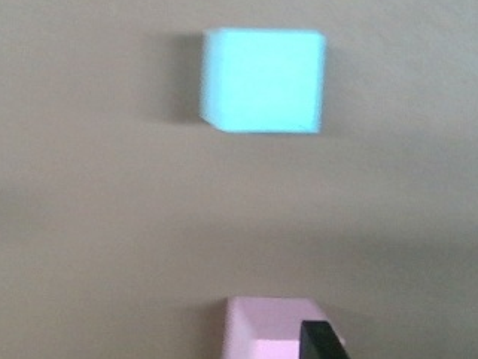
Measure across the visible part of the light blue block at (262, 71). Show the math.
Real size ≈ 5.9 cm
Endpoints: (261, 131), (264, 29)
Size in the image = √((264 - 261)² + (131 - 29)²) = 102 px
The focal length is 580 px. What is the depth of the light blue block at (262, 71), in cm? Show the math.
Distance = focal length × real size / size in the image = 580 × 5.9 / 102 = 33.5 cm
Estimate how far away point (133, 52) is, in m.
0.388
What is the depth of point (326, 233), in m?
0.419
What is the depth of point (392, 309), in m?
0.432
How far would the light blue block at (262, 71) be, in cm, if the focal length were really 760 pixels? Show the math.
Distance = focal length × real size / size in the image = 760 × 5.9 / 102 = 44.0 cm
